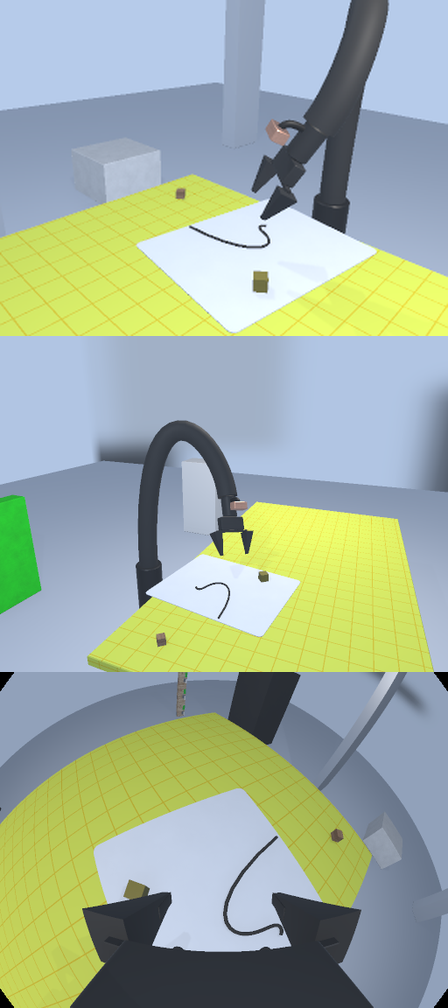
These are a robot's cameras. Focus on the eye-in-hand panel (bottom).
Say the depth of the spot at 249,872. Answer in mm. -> Around 266 mm.
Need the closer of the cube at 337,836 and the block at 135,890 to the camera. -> The block sits closer.
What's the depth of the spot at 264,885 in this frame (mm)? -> About 259 mm from the camera.
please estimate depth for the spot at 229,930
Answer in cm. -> Somewhere near 21.9 cm.
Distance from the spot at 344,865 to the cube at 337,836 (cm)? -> Roughly 7.1 cm in a straight line.
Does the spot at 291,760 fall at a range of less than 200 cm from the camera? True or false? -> True
